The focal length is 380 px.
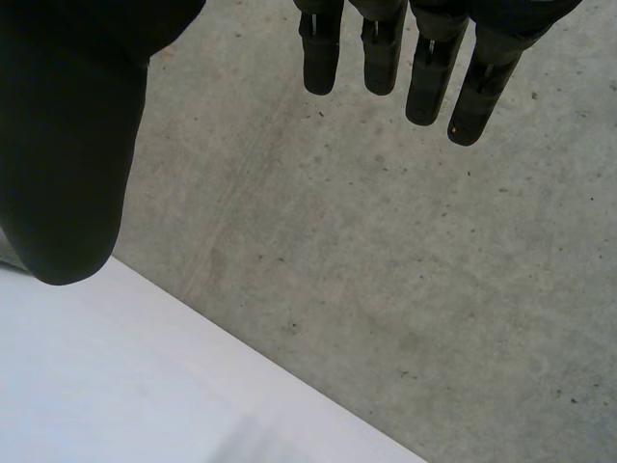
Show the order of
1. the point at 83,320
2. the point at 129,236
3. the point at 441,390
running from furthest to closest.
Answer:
the point at 129,236 > the point at 441,390 > the point at 83,320

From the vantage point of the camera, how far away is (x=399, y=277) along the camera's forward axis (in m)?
0.633

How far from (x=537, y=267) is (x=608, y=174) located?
0.565 feet

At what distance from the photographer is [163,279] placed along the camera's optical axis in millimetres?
733

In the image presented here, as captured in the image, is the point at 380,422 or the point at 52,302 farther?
the point at 380,422

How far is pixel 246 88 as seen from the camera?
692 mm

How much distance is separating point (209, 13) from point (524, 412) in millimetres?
875

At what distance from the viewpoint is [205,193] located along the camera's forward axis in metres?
0.712

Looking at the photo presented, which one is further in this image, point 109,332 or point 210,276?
point 210,276

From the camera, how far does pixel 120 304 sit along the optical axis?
60.0cm

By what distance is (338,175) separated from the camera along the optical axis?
0.655 metres

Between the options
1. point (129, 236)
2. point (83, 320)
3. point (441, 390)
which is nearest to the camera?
point (83, 320)

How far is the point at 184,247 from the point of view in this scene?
722mm

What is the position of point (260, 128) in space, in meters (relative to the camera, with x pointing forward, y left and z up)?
(0.687, 0.080, 0.180)

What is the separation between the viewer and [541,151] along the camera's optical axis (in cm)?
58.4

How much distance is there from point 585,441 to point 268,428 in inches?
19.03

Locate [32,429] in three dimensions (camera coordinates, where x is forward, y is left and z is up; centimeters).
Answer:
(33.1, 24.0, -17.7)

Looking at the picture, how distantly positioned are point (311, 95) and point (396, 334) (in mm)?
435

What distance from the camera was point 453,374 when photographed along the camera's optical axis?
614 millimetres

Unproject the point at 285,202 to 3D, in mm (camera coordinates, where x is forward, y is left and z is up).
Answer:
(677, 34, 47)

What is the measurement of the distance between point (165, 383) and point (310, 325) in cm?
26.9

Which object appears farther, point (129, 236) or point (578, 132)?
point (129, 236)

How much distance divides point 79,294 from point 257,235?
29.4 cm
